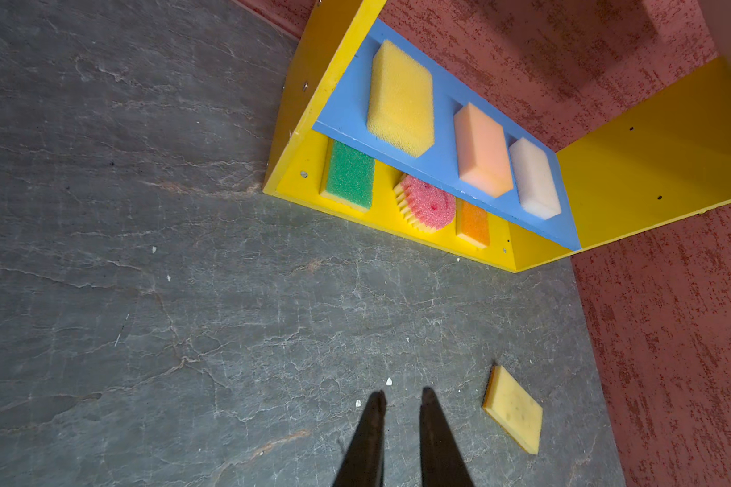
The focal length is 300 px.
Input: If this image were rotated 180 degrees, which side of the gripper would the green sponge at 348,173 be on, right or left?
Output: right
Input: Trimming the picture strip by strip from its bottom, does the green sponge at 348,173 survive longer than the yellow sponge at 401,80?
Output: no
